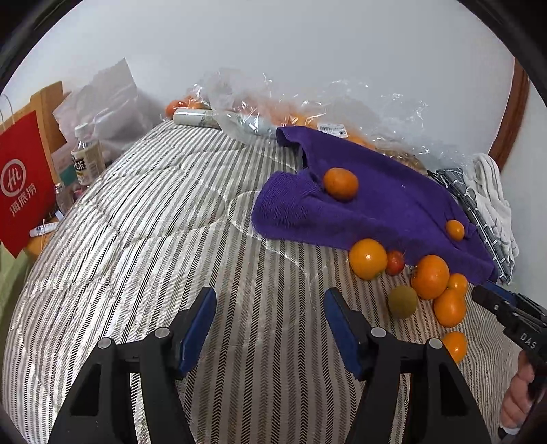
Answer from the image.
camera-to-pixel column 293, row 290 distance (centimeters)	14.6
the small red fruit at column 395, row 262 vs the purple towel at column 376, row 202 farther	purple towel
estimated depth of the striped bed cover at column 154, row 222 (centimeters)	16.0
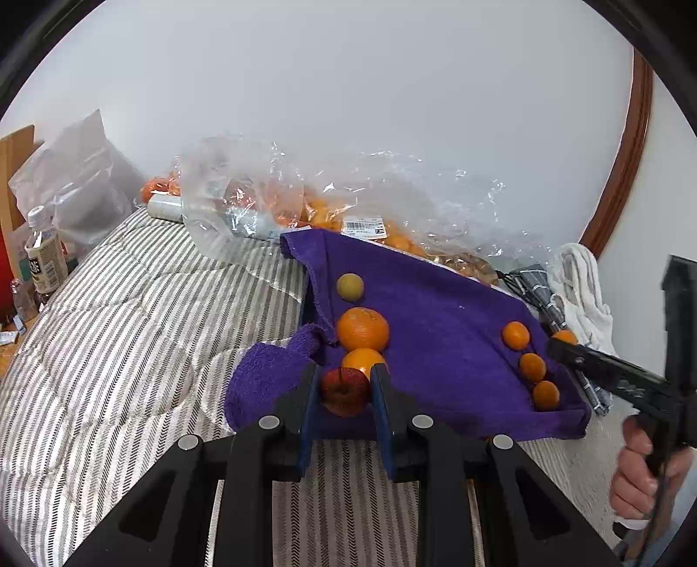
camera-to-small yellow-green fruit at column 349, row 286 distance (centimeters)	24.6
pixel column 237, row 306 vs the striped bed cover at column 130, row 331 farther	pixel column 237, row 306
estimated depth of the purple terry towel at column 440, row 322 (centimeters)	28.6
